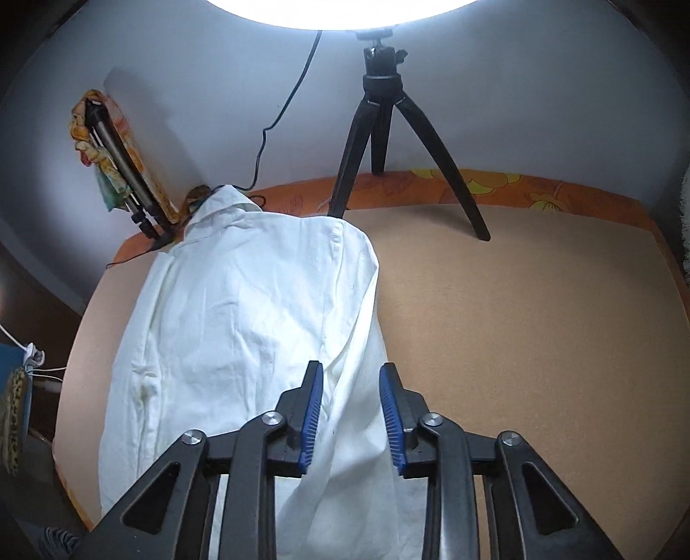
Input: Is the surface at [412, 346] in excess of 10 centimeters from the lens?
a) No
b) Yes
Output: b
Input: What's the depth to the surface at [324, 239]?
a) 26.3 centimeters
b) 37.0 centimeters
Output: a
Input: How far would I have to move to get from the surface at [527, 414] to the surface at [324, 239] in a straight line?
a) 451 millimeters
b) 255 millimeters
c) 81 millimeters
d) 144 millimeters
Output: b
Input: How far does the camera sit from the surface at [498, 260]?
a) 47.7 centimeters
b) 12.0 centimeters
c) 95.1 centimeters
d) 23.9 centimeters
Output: d
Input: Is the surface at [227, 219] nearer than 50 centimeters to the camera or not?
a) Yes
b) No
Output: a
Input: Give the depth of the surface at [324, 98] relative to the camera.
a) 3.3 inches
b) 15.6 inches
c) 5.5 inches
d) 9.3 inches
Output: d
